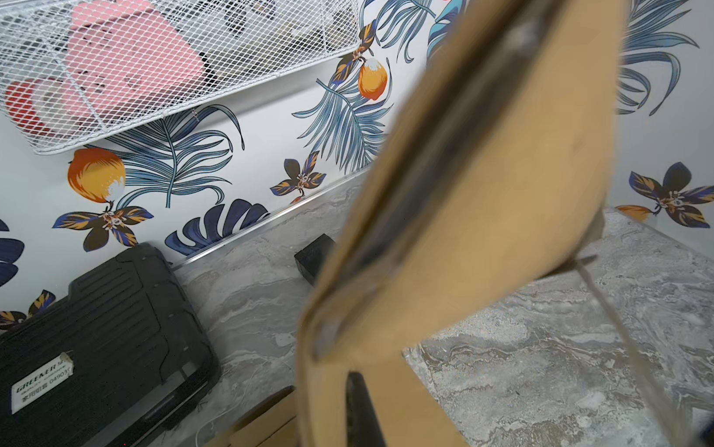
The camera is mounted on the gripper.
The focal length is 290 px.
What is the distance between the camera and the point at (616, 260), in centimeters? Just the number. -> 52.9
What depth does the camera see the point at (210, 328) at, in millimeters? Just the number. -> 459
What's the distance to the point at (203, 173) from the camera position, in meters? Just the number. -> 0.500
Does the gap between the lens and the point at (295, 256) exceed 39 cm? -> yes
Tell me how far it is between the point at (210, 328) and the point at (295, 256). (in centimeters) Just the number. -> 17.1
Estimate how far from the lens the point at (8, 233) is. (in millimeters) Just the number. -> 395
